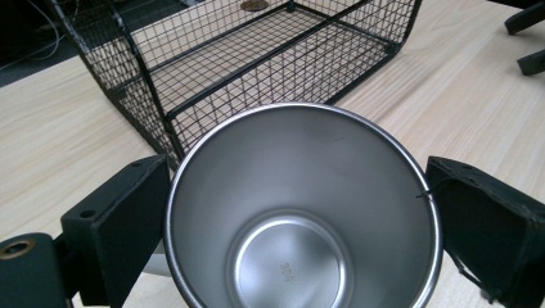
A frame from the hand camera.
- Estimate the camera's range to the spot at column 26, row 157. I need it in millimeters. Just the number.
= 278
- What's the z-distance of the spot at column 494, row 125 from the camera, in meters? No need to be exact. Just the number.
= 0.28
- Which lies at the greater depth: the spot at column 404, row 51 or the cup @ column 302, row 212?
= spot at column 404, row 51
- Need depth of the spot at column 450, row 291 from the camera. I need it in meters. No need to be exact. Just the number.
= 0.19
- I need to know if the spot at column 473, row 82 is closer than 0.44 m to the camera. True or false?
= True.
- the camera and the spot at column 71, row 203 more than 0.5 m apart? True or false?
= False.
